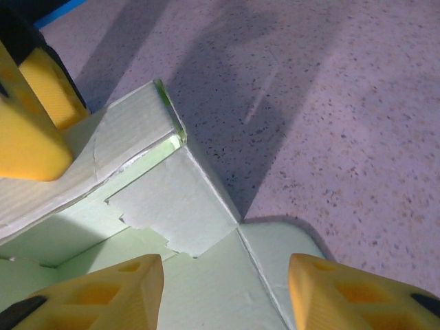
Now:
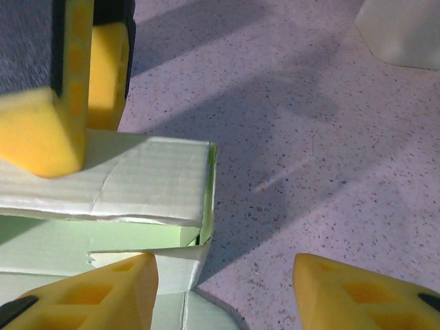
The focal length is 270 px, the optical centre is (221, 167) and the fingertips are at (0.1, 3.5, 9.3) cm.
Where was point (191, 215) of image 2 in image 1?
[165, 131]
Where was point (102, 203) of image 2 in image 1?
[101, 169]
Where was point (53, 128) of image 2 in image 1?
[23, 126]
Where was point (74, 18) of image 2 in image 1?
out of view
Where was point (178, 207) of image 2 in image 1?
[153, 133]
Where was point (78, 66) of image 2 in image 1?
[14, 79]
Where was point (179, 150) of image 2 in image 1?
[133, 99]
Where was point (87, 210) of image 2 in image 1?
[94, 181]
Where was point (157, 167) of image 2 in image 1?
[124, 120]
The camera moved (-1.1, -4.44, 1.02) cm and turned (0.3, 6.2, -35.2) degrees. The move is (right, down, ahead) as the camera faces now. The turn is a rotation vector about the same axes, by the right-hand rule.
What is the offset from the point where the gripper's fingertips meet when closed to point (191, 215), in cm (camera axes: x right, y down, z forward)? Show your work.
In image 1: (165, 131)
Lens distortion: small
Corrected for the turn = (165, 131) rotated by (-0.3, -6.2, 35.2) degrees = (167, 96)
Parallax in y = 96 − 215 = -119 px
Pixels from centre = 96 − 167 = -71 px
Depth = (focal length × move down − pixels from centre × move ahead) / parallax = (270 × (-4.44) − (-71) × 1.02) / (-119) = (-1198.8 − (-72.42)) / (-119) = -1126.38 / (-119) = 9.5 cm
Right of the camera = (x − centre x) × depth / focal length = (191 − 221) × 9.5 / 270 = -1.1 cm
Down from the camera = (y − centre y) × depth / focal length = (215 − 167) × 9.5 / 270 = 1.7 cm
Offset = (right, down, depth) − fingertips = (-1.1, 1.7, 9.5) − (0.1, 3.5, 9.3) = (-1.2, -1.8, 0.2) cm
Would the fingertips close on that exact spot? maybe
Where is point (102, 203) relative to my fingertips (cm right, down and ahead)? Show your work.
In image 1: (101, 169)
Lens distortion: small
Corrected for the turn = (101, 169) rotated by (-0.3, -6.2, 35.2) degrees = (88, 88)
Parallax in y = 88 − 203 = -115 px
Pixels from centre = 88 − 167 = -79 px
Depth = (focal length × move down − pixels from centre × move ahead) / parallax = (270 × (-4.44) − (-79) × 1.02) / (-115) = (-1198.8 − (-80.58)) / (-115) = -1118.22 / (-115) = 9.7 cm
Right of the camera = (x − centre x) × depth / focal length = (102 − 221) × 9.7 / 270 = -4.3 cm
Down from the camera = (y − centre y) × depth / focal length = (203 − 167) × 9.7 / 270 = 1.3 cm
Offset = (right, down, depth) − fingertips = (-4.3, 1.3, 9.7) − (0.1, 3.5, 9.3) = (-4.4, -2.2, 0.4) cm
Would the fingertips close on that exact spot? maybe
